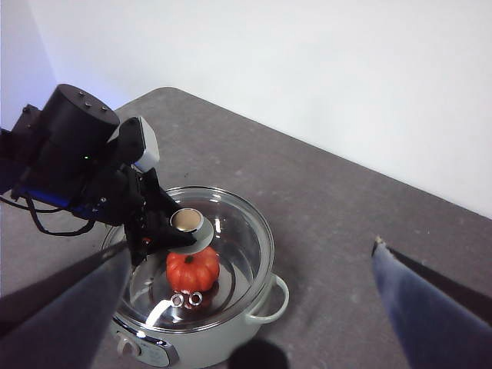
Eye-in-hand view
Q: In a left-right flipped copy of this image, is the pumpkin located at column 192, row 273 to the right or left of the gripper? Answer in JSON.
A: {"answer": "right"}
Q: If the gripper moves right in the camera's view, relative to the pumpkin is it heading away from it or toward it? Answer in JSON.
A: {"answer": "away from it"}
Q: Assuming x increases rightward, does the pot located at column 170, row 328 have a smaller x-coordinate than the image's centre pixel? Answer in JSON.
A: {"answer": "yes"}
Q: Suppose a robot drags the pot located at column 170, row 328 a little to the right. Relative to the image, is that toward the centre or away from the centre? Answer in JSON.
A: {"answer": "toward the centre"}
